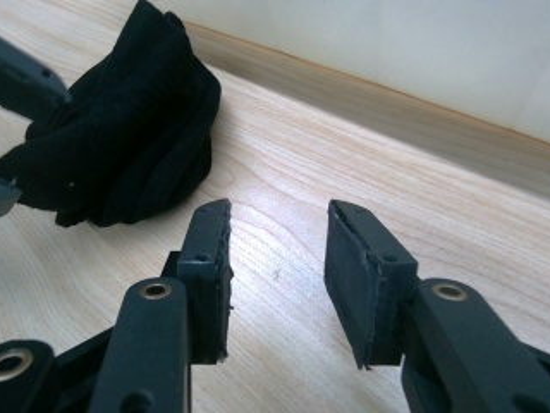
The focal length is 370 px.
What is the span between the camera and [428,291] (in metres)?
0.071

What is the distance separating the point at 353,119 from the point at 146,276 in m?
0.113

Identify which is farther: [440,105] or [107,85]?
[440,105]

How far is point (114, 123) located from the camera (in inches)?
5.26

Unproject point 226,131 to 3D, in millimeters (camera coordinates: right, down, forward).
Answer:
(-24, -37, 183)

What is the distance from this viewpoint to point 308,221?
0.493ft

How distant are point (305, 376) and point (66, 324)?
0.098 m

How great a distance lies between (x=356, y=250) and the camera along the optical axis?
0.268 ft

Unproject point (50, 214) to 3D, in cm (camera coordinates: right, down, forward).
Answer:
(-11.2, 0.4, 17.7)

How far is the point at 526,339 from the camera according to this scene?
118 millimetres

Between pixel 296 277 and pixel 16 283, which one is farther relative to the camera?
pixel 16 283

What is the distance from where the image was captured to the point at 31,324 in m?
0.148

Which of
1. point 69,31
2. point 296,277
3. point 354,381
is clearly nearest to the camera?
point 354,381

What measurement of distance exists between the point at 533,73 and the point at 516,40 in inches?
0.52

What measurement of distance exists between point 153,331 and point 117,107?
0.103m

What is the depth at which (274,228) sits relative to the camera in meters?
0.152

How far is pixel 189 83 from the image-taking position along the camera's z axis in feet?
0.508

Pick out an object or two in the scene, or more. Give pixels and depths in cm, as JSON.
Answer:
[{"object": "black cloth", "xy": [133, 129], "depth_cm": 13.8}]
